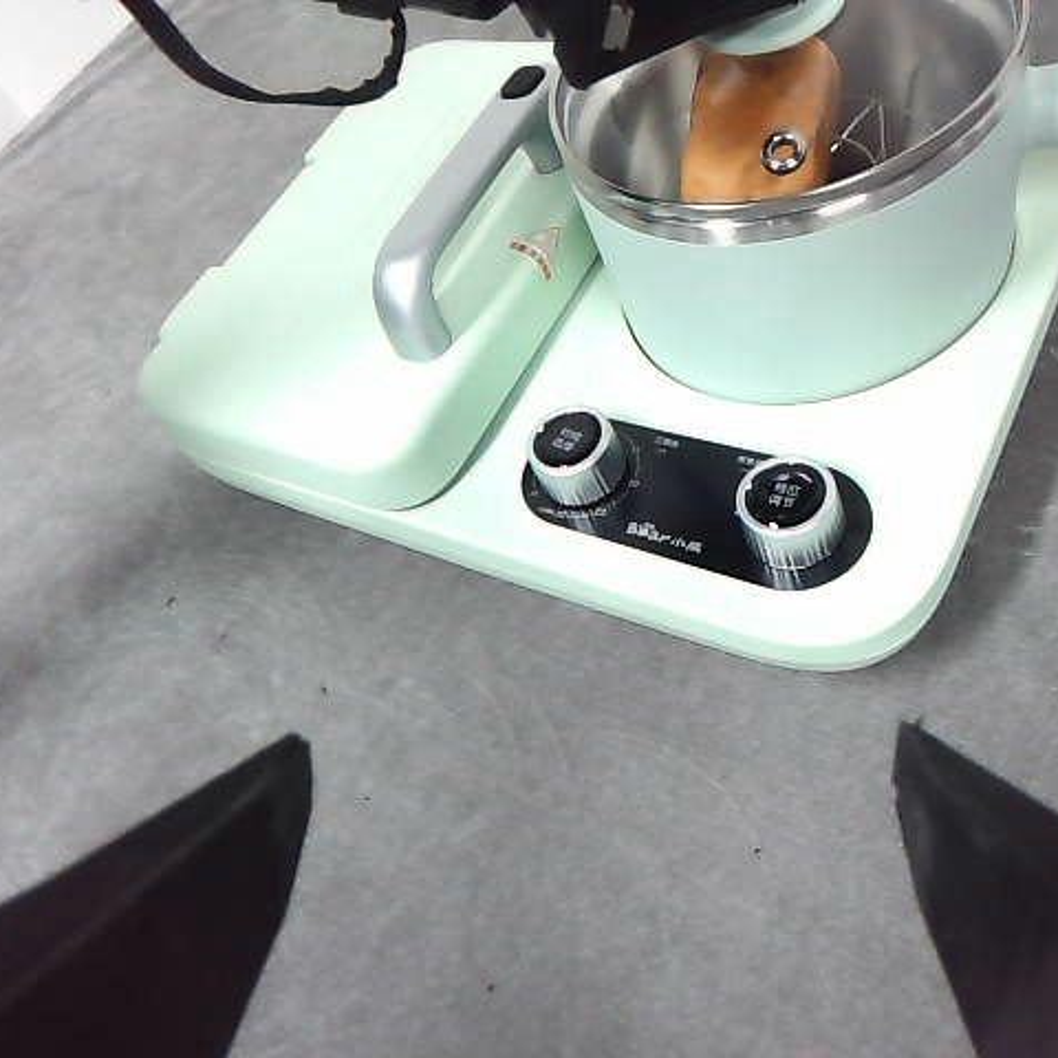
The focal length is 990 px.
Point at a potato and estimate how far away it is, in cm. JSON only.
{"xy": [759, 115], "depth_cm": 32.8}
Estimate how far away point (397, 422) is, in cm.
37.8
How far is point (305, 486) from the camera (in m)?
0.41
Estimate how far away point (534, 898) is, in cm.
35.1
